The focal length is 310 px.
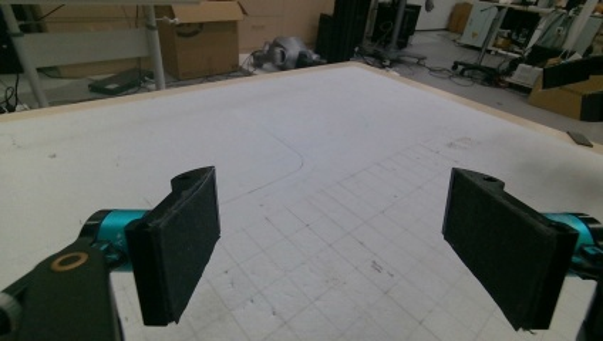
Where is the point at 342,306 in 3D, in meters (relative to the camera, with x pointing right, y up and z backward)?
(0.023, -0.078, -0.176)

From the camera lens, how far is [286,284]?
0.184 m

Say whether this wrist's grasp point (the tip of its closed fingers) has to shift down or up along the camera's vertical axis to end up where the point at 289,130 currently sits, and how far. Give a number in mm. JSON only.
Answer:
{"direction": "up", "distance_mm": 54}

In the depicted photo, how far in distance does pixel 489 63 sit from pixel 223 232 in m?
4.027

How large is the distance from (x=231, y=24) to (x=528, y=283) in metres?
2.575

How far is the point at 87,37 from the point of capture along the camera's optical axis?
4.966ft

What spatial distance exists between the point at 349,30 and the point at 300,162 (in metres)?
1.257

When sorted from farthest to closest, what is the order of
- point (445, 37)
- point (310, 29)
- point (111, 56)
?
point (445, 37) → point (310, 29) → point (111, 56)

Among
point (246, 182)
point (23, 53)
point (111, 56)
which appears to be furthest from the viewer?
point (111, 56)

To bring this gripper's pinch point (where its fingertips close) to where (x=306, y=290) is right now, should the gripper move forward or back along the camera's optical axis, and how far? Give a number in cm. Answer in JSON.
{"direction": "forward", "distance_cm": 6.9}

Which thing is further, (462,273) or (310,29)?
(310,29)

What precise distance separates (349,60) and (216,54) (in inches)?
51.86

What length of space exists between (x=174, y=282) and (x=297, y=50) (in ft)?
8.551

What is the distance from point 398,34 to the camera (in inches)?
139.72

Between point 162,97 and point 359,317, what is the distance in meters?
0.358

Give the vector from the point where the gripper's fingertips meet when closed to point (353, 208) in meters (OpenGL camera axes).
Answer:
(0.032, -0.023, -0.136)

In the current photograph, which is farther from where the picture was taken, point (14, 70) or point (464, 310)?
point (14, 70)

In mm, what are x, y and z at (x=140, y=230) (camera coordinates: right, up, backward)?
(-33, -12, -62)

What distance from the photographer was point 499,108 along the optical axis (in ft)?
7.973

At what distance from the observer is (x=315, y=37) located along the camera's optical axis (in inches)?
128.39

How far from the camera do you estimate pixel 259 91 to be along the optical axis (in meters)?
0.448

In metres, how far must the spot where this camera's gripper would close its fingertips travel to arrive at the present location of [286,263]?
0.101

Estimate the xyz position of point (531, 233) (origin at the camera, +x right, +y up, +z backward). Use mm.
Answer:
(49, -13, -65)

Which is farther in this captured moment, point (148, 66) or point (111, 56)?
point (148, 66)

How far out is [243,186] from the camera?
25.9 cm

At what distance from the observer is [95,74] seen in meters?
2.142

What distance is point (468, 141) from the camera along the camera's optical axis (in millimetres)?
378
